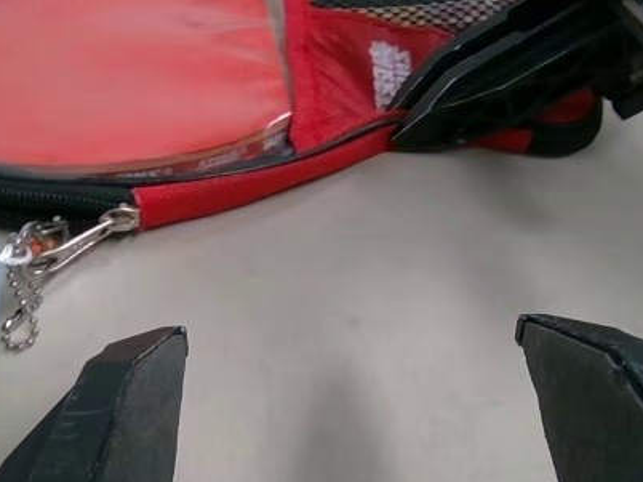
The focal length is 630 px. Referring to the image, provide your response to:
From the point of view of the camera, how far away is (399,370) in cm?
15.8

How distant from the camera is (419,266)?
0.181 metres

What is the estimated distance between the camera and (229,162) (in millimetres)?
192

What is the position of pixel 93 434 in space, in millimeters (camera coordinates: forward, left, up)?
(65, 25, -21)

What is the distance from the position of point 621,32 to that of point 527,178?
0.161 ft

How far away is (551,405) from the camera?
97 mm

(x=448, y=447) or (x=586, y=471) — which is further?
(x=448, y=447)

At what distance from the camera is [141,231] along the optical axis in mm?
176

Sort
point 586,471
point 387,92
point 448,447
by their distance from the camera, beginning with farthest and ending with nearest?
point 387,92 > point 448,447 > point 586,471

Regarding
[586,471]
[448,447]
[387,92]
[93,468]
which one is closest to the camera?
[93,468]

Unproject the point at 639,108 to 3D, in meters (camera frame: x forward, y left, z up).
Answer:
(0.207, -0.101, 0.042)

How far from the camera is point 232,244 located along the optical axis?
0.179 meters

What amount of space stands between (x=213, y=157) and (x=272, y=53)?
0.058 meters

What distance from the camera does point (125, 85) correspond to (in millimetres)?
207

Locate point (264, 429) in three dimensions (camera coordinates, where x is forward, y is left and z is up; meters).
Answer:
(0.143, 0.013, -0.044)

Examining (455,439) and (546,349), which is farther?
(455,439)

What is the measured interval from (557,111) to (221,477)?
0.511 ft

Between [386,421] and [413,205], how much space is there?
7.3 cm

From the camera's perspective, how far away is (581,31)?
0.615ft

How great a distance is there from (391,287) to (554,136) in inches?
3.24

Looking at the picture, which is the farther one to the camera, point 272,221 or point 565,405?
point 272,221

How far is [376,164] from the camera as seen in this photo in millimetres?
208

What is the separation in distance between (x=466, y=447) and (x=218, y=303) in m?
0.071
